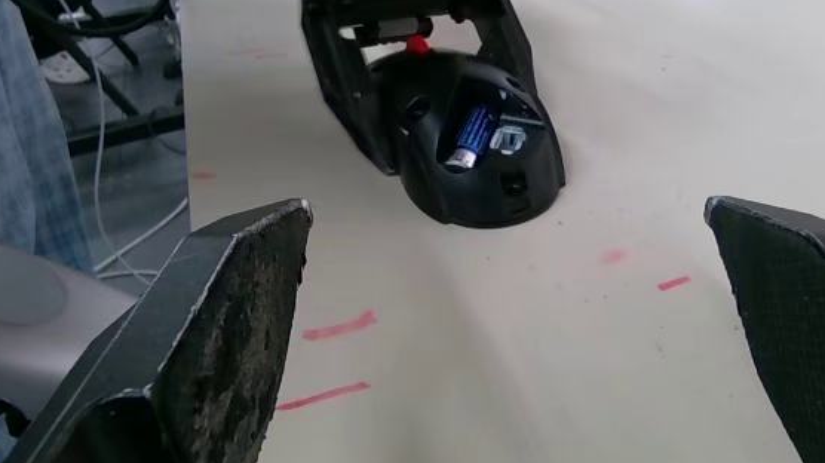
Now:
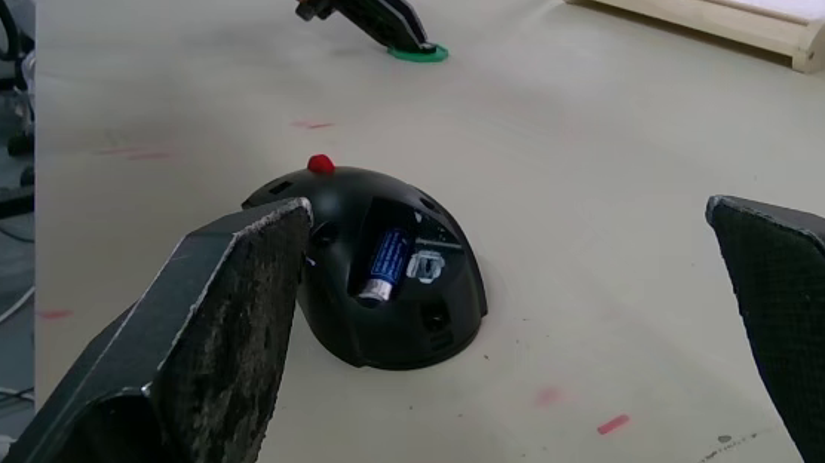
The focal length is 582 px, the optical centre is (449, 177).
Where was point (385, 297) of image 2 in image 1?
[469, 165]
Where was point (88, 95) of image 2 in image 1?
[221, 6]
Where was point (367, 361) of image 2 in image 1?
[452, 219]
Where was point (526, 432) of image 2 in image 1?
[589, 283]
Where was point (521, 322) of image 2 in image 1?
[597, 197]
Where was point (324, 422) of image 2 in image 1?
[413, 263]
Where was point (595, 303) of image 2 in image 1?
[673, 184]
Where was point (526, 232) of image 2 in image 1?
[611, 120]
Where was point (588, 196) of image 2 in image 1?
[680, 90]
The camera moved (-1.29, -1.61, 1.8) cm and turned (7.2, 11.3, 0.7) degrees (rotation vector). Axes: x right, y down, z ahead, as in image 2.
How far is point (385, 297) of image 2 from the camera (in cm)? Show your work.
Same point in image 1: (469, 165)
Lens distortion: small
With the camera's turn undone = (469, 165) rotated by (-7.2, -11.3, -0.7) degrees = (353, 239)
Shift in y = 239 - 297 = -58 px
Pixels from centre = 239 - 177 = 62 px
Depth = (focal length × move down - pixels from centre × move ahead) / shift = (582 × (-1.61) - 62 × 1.8) / (-58) = (-937.02 - 111.6) / (-58) = -1048.62 / (-58) = 18.1 cm
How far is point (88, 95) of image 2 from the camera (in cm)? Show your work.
Same point in image 1: (221, 6)
Lens distortion: small
With the camera's turn undone = (221, 6) rotated by (-7.2, -11.3, -0.7) degrees = (83, 73)
Shift in y = 73 - 95 = -22 px
Pixels from centre = 73 - 177 = -104 px
Depth = (focal length × move down - pixels from centre × move ahead) / shift = (582 × (-1.61) - (-104) × 1.8) / (-22) = (-937.02 - (-187.2)) / (-22) = -749.82 / (-22) = 34.1 cm
